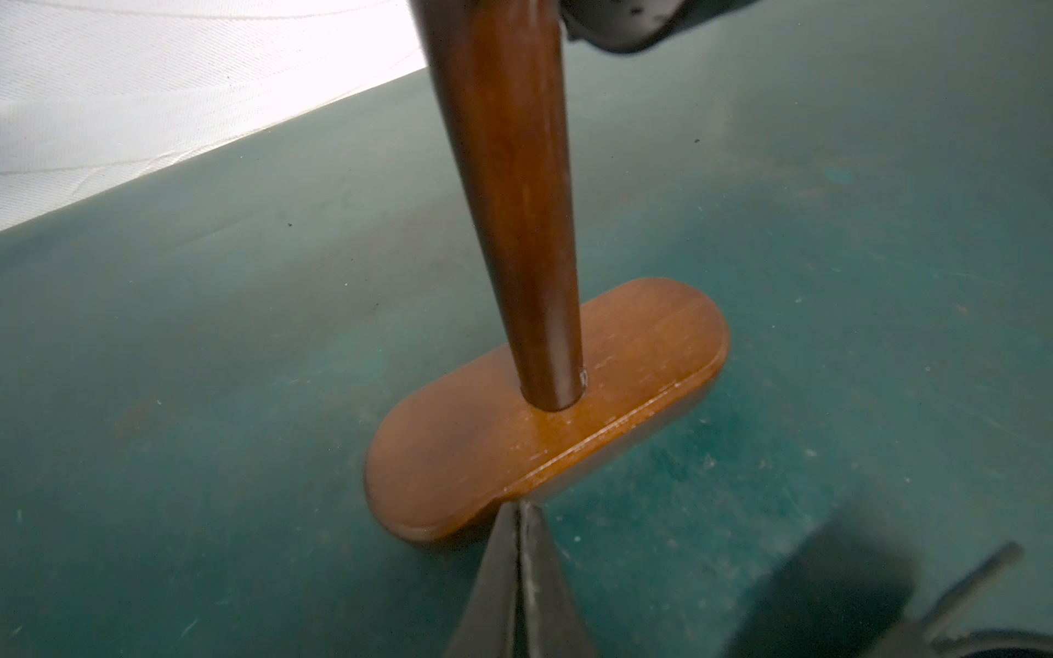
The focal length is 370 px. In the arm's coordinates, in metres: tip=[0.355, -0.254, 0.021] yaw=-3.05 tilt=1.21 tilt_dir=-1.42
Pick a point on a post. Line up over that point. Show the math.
Post: at (491, 42)
Spot straight below the gripper: (526, 539)
Error right in the picture ≈ 0.011 m (as if seen from straight overhead; perspective puts the point's pixel left of the landing spot)
Error up in the picture ≈ 0.030 m
Picture right, in the arm's axes = (cos(yaw), sin(yaw)) = (cos(-3.05), sin(-3.05)) = (-0.996, -0.091)
Picture up, in the arm's axes = (-sin(yaw), cos(yaw)) = (0.091, -0.996)
Move = error right × picture right + error up × picture up = 0.011 × (-0.996, -0.091) + 0.030 × (0.091, -0.996) = (-0.008, -0.031) m
Goal = tip + move = (0.355, -0.254) + (-0.008, -0.031) = (0.347, -0.285) m
Distance to move = √((-0.008)² + (-0.031)²) = 0.032 m
Lined up before moving (within 0.02 m)? 0.032 ≥ 0.02, so no
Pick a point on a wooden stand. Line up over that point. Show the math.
Wooden stand: at (491, 437)
Spot straight below the gripper: (526, 539)
Error right in the picture ≈ -0.008 m
Error up in the picture ≈ 0.022 m
Picture right, in the arm's axes = (cos(yaw), sin(yaw)) = (cos(-3.05), sin(-3.05)) = (-0.996, -0.091)
Picture up, in the arm's axes = (-sin(yaw), cos(yaw)) = (0.091, -0.996)
Move = error right × picture right + error up × picture up = -0.008 × (-0.996, -0.091) + 0.022 × (0.091, -0.996) = (0.010, -0.021) m
Goal = tip + move = (0.355, -0.254) + (0.010, -0.021) = (0.365, -0.275) m
Distance to move = √(0.010² + (-0.021)²) = 0.023 m
Lined up before moving (within 0.02 m)? 0.023 ≥ 0.02, so no
